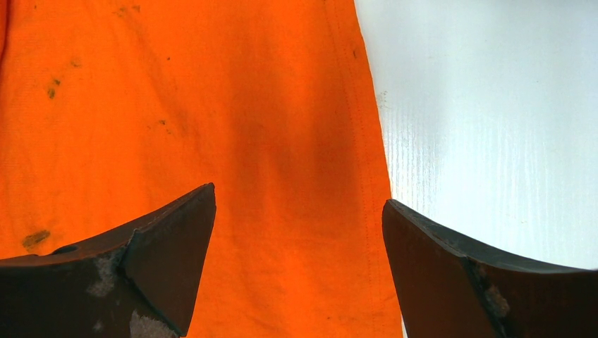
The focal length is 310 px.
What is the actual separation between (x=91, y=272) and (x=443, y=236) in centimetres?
9.4

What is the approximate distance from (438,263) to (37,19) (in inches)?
11.88

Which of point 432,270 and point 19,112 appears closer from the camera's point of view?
point 432,270

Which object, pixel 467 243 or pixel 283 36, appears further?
pixel 283 36

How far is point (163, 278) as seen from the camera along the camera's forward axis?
9.6cm

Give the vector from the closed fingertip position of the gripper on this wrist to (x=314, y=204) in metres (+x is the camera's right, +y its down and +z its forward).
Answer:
(0.013, 0.008, 0.075)

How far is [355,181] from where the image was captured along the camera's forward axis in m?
0.221

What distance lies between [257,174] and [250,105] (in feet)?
0.163

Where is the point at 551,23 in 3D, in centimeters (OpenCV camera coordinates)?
(16.8, -9.8, 20.2)

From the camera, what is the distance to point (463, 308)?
74mm

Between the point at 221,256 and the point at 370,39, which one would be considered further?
the point at 221,256

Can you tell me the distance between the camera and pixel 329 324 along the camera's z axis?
0.767ft

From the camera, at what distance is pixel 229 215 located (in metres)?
0.229

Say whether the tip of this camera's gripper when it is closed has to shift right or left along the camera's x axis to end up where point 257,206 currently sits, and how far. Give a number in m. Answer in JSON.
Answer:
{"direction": "left", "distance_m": 0.029}

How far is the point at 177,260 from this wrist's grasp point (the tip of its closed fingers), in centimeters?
6.1

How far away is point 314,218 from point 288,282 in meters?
0.054

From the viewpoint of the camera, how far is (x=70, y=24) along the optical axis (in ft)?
0.723

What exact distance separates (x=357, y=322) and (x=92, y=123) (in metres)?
0.251

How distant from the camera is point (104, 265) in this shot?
0.225 feet

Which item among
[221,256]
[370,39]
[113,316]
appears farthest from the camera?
[221,256]

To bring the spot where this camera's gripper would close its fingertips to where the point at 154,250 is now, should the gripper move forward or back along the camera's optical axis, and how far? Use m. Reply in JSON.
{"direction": "back", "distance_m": 0.060}

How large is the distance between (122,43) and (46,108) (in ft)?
0.257

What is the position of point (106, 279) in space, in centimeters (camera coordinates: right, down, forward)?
(-4.4, 2.5, 6.8)

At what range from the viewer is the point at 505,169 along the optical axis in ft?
0.703

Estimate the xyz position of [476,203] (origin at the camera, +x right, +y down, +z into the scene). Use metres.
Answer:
(0.126, 0.024, 0.218)

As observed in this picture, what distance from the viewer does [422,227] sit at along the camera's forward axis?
0.334ft

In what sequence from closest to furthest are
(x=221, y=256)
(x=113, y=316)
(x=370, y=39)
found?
1. (x=113, y=316)
2. (x=370, y=39)
3. (x=221, y=256)
